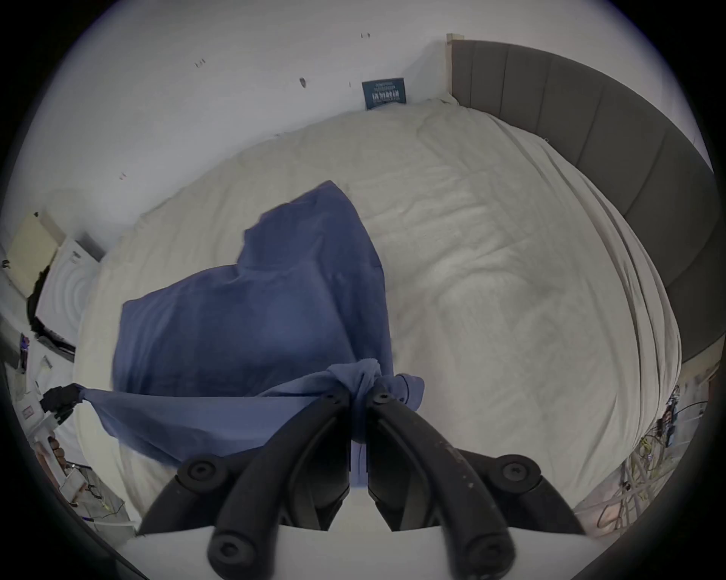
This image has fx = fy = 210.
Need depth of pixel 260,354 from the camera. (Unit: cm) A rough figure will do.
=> approx. 22 cm
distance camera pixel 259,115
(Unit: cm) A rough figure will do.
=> approx. 60 cm
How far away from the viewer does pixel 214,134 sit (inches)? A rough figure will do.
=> approx. 23 in
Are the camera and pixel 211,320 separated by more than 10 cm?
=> yes
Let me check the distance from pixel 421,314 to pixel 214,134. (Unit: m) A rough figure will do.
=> approx. 1.02 m
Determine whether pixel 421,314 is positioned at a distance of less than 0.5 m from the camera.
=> yes
